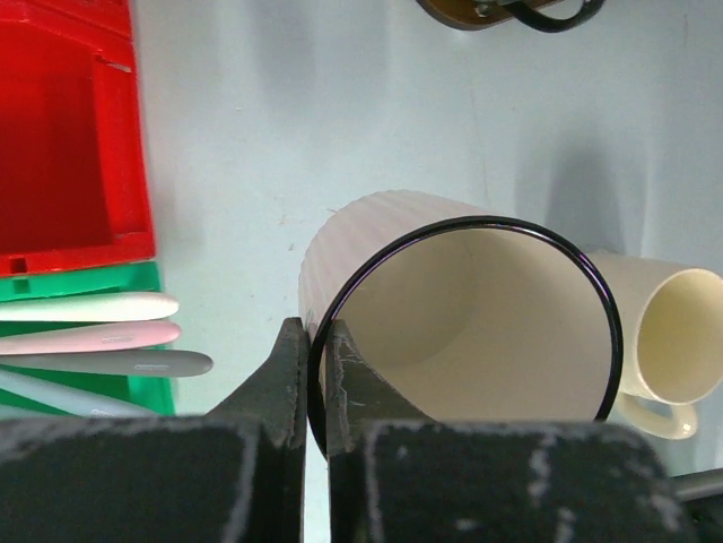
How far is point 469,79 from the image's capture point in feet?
1.17

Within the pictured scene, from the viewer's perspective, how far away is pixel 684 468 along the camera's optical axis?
18.06 inches

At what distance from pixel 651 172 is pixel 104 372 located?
0.43 meters

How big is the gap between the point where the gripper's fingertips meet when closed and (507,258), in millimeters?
68

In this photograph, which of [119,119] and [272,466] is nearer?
[272,466]

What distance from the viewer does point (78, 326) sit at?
0.25m

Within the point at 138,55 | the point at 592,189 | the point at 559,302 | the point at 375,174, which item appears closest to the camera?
the point at 559,302

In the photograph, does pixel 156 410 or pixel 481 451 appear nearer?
pixel 481 451

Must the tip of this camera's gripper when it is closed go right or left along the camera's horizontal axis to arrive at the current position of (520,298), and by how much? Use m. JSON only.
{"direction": "right", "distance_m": 0.065}

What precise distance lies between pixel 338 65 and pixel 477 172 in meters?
0.13

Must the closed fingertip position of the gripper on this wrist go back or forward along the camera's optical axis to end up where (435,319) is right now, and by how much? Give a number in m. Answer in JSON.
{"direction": "forward", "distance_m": 0.038}

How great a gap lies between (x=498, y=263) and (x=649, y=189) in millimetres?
316

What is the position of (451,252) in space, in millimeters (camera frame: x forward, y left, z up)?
(183, -33, 7)

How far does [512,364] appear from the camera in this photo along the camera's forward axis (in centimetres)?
16.7

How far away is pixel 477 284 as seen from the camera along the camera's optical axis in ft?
0.60

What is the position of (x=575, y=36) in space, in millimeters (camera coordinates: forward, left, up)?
(381, -163, 179)

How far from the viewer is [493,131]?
0.37 meters

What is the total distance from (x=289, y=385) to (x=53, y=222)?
25.3 centimetres

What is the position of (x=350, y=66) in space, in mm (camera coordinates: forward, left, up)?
(327, 8, 138)

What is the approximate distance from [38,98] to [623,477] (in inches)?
13.02

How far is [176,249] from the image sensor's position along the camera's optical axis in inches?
11.88

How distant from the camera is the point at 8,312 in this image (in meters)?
0.24

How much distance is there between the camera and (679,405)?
32.4cm

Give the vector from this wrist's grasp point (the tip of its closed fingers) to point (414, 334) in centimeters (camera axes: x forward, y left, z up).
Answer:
(3.8, -3.2, -0.5)

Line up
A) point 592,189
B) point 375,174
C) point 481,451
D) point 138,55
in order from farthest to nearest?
point 592,189, point 375,174, point 138,55, point 481,451

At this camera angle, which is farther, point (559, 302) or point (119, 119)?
point (119, 119)

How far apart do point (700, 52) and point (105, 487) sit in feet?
1.74
